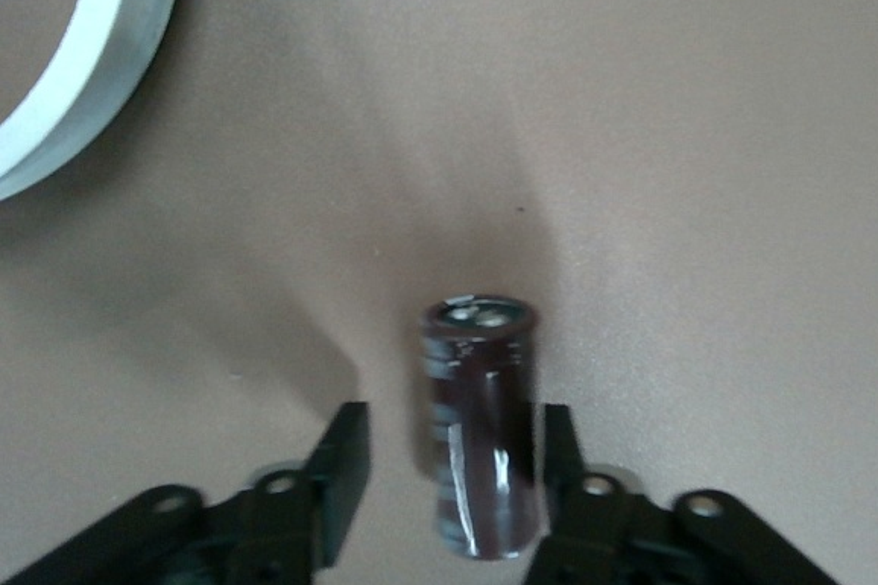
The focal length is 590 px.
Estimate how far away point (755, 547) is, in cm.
9.6
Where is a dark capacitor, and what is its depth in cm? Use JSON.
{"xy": [482, 424], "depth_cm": 13.3}
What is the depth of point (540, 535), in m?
0.16
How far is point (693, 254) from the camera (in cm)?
16.6
